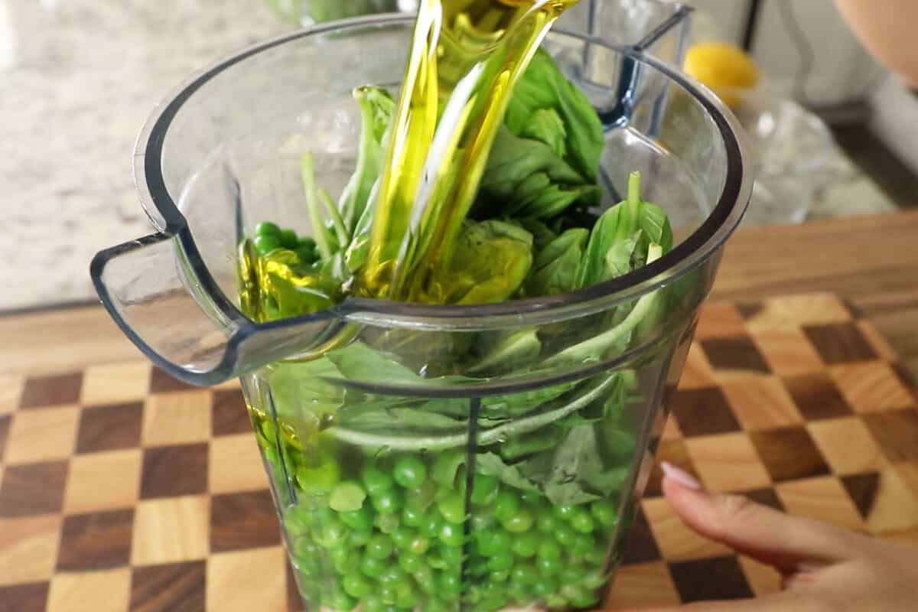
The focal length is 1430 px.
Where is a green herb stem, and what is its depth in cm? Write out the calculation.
Position in the image: (462, 437)
Endpoints: (332, 435), (613, 382)
Size in pixels = √((613 − 332)² + (435 − 382)²) = 286 px
Physical size ≈ 9.9 cm
Distance from the camera = focal length × physical size / size in pixels = 1430 × 9.9 / 286 = 49.5 cm
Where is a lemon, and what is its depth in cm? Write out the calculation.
Position in the image: (722, 69)
Endpoints: (688, 50), (753, 86)
Size in pixels = √((753 − 688)² + (86 − 50)²) = 74 px
Physical size ≈ 5.1 cm
Distance from the camera = focal length × physical size / size in pixels = 1430 × 5.1 / 74 = 98.6 cm
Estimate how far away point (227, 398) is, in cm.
70.2
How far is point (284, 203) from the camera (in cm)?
61.3
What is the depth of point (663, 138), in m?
0.560
